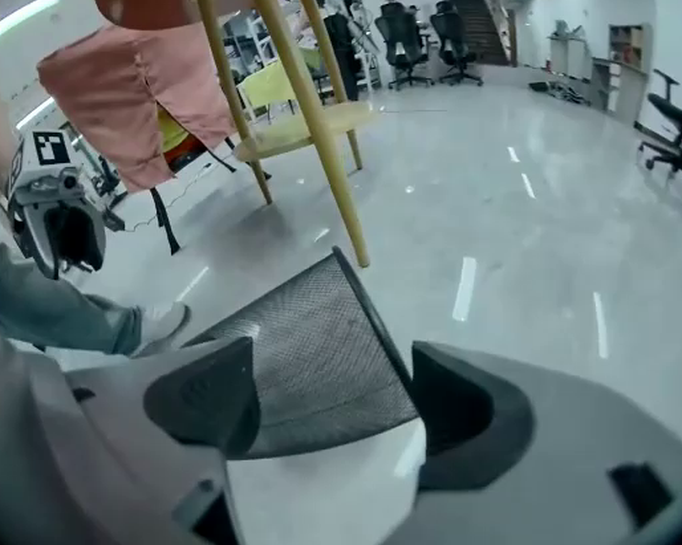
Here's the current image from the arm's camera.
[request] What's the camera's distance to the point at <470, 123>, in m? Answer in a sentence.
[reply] The point at <470, 123> sits 0.86 meters from the camera.
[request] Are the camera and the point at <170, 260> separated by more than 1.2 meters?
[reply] No
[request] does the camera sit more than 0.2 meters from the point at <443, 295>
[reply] Yes
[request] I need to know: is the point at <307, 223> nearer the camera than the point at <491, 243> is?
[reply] No
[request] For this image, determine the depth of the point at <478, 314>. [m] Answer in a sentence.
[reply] Along the camera's viewing axis, the point at <478, 314> is 0.33 meters out.
